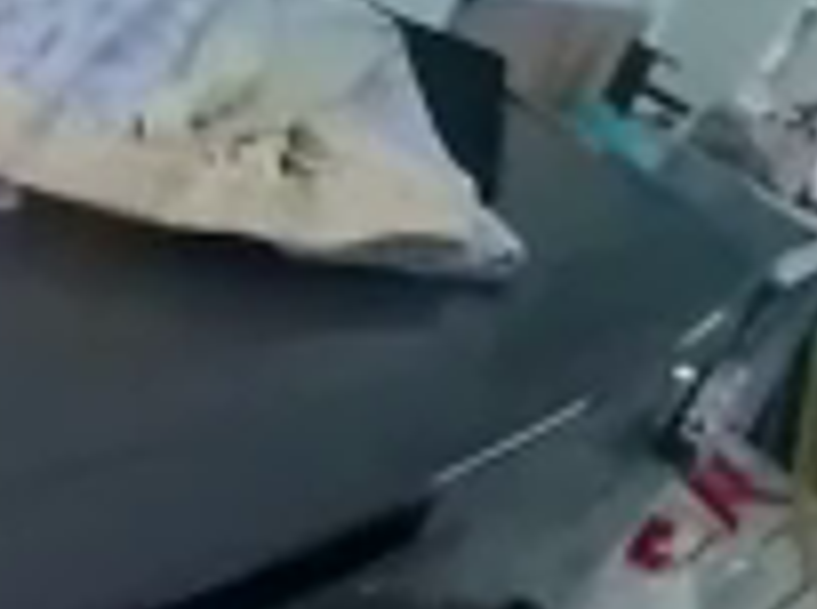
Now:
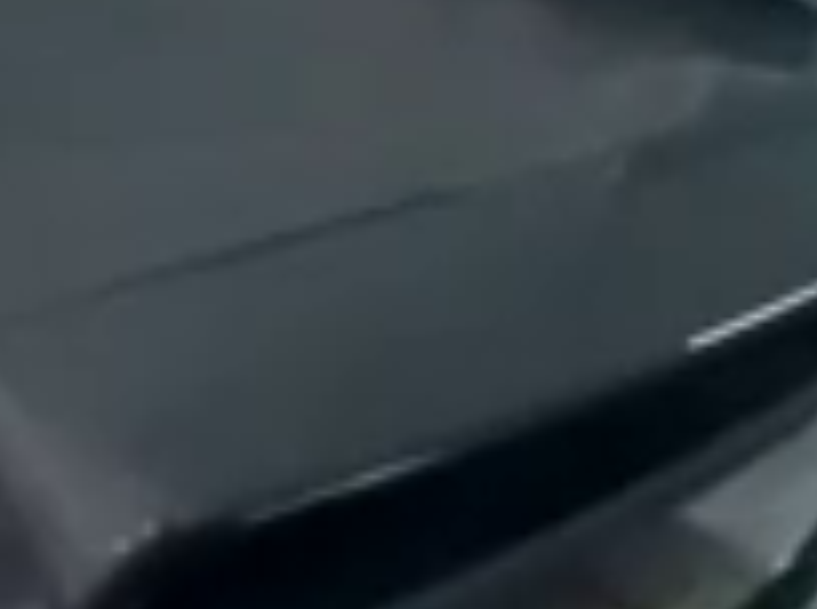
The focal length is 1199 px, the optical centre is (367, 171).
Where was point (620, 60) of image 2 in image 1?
[241, 345]
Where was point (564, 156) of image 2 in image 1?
[123, 453]
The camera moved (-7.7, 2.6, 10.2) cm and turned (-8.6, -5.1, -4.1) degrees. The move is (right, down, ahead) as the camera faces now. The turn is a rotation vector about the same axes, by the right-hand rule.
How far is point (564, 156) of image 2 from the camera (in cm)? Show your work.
In image 1: (123, 453)
Lens distortion: small
With the camera's turn undone = (123, 453) rotated by (8.6, 5.1, 4.1) degrees = (224, 252)
Parallax in x = 224 - 564 = -340 px
Pixels from centre = 224 - 367 = -143 px
Depth = (focal length * move right - pixels from centre * move ahead) / parallax = (1199 * (-7.7) - (-143) * 10.2) / (-340) = (-9232.3 - (-1458.6)) / (-340) = -7773.7 / (-340) = 22.9 cm
